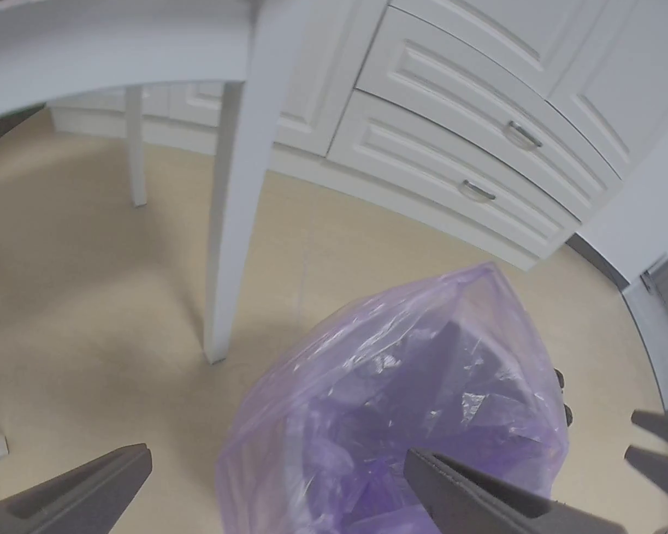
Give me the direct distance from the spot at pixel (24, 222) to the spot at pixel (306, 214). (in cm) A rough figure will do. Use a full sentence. In the real scene, the spot at pixel (24, 222) and the spot at pixel (306, 214) are separated by 61 centimetres, point to point.
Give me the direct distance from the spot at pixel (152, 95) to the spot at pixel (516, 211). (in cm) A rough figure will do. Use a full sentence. In the real scene, the spot at pixel (152, 95) and the spot at pixel (516, 211) are separated by 99 centimetres, point to point.
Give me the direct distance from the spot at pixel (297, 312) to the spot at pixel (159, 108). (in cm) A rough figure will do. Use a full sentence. In the real scene, the spot at pixel (297, 312) and the spot at pixel (159, 108) are separated by 60 centimetres, point to point.
